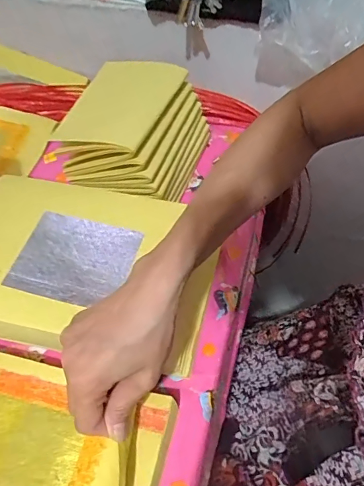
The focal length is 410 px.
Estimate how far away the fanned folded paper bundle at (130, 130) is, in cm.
52.0
